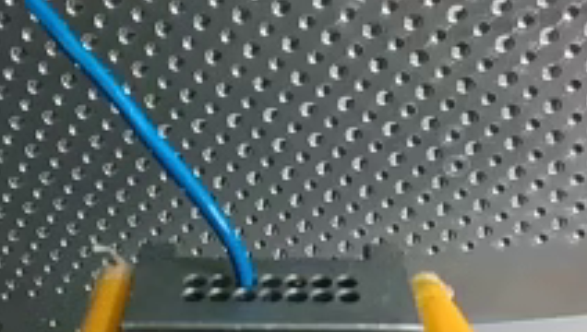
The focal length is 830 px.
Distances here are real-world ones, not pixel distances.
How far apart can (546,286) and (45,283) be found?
31.4cm

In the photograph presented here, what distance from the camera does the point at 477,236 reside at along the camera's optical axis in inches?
19.01

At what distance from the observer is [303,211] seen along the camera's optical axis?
481 millimetres

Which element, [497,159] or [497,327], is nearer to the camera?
[497,159]

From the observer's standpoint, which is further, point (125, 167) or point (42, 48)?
point (125, 167)

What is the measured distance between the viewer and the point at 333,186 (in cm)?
46.7

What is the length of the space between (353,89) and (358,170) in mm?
53

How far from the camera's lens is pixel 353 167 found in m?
0.458

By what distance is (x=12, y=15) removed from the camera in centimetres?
41.4

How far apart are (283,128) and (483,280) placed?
0.160 metres

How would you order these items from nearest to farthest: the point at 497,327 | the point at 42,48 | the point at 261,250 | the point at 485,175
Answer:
the point at 42,48, the point at 485,175, the point at 261,250, the point at 497,327

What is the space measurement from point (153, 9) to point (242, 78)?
2.23 inches

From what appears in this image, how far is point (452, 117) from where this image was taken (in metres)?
0.433

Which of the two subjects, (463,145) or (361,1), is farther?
(463,145)

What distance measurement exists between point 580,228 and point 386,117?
5.22 inches

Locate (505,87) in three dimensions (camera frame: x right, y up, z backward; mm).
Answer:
(105, 39, -420)

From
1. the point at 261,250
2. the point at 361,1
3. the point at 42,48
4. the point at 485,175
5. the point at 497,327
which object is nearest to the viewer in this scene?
the point at 361,1

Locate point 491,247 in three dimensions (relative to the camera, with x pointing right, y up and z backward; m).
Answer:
(0.114, -0.047, -0.487)

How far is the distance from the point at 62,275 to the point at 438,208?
0.793ft

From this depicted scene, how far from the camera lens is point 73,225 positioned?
50.4 centimetres

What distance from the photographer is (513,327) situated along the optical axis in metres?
0.542

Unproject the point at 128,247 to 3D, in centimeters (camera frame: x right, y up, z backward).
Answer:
(-10.2, -5.0, -51.0)

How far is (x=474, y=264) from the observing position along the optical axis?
0.497m
